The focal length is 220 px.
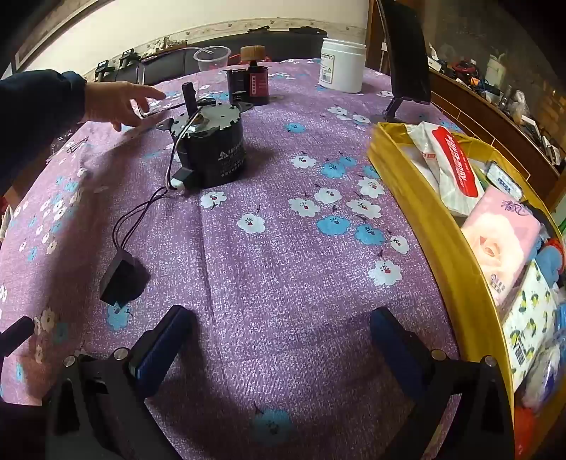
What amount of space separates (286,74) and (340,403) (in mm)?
546

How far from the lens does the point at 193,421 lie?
0.077 m

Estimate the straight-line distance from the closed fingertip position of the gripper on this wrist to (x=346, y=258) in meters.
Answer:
0.049

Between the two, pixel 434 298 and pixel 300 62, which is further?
pixel 300 62

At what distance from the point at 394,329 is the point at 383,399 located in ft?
0.140

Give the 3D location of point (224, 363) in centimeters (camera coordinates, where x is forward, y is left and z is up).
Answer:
(9.6, 2.8, -6.1)

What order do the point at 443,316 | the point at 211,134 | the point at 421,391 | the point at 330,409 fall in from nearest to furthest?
the point at 421,391
the point at 330,409
the point at 443,316
the point at 211,134

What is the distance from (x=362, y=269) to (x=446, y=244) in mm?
58

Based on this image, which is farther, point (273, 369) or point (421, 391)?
point (273, 369)

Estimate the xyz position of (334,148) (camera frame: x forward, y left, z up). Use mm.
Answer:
(199, -55, 96)

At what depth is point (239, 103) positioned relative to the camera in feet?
0.487

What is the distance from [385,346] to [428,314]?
48 mm

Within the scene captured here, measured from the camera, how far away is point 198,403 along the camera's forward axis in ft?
0.272

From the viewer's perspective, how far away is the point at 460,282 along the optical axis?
0.093m

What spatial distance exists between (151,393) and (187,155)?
0.149 m

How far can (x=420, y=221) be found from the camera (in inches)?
5.10

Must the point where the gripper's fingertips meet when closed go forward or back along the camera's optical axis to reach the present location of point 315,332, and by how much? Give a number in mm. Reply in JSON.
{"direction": "back", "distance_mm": 23}

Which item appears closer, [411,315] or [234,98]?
[411,315]

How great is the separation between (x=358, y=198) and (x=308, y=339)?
0.367ft

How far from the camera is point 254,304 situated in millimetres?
115

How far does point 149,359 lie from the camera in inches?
2.50

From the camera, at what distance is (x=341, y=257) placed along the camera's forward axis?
13.1cm

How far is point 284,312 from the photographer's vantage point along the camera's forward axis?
0.113 m

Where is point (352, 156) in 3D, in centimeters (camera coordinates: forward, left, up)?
(19.2, -7.1, 8.6)

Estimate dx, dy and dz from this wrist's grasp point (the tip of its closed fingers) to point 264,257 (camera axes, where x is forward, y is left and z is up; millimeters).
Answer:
(2, 11, 28)

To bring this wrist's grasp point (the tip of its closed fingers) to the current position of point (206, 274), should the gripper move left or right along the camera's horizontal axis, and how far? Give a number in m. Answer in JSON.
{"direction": "left", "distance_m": 0.045}

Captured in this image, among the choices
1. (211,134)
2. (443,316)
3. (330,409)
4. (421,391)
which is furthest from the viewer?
(211,134)
